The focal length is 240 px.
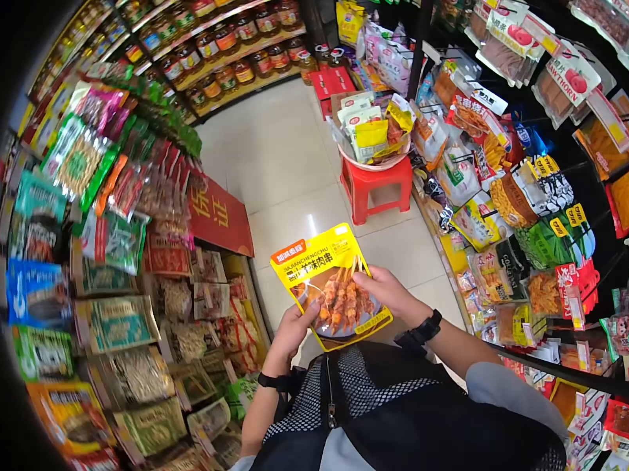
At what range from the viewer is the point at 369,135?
91.3 centimetres

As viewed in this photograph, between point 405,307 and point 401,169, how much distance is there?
0.79 metres

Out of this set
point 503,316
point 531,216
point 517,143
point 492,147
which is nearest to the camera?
point 517,143

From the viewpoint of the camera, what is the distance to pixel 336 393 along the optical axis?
272 millimetres

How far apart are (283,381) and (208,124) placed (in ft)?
7.95

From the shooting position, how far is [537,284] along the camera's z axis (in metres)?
0.51

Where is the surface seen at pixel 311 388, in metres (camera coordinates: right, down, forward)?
(-0.014, 0.229, 0.312)

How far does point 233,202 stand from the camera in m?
1.47

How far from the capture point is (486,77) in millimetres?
520

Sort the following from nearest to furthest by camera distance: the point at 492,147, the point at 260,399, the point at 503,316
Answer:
1. the point at 260,399
2. the point at 492,147
3. the point at 503,316

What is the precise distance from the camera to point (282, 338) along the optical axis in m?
0.42

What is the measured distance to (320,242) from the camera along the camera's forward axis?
0.47 meters

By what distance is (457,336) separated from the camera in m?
0.36

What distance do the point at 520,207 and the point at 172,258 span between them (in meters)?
1.18

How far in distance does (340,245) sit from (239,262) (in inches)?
40.40

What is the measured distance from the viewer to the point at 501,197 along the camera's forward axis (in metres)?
0.58

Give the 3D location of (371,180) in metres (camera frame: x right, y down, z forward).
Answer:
(0.258, -0.253, 1.070)

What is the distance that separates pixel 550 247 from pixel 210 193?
1.46 m

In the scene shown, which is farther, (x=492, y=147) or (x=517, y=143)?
(x=492, y=147)

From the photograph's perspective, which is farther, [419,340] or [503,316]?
[503,316]

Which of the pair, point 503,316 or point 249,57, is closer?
point 503,316

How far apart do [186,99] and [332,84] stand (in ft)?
4.30

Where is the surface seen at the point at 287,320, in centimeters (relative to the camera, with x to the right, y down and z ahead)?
(-5.7, 16.3, 44.9)
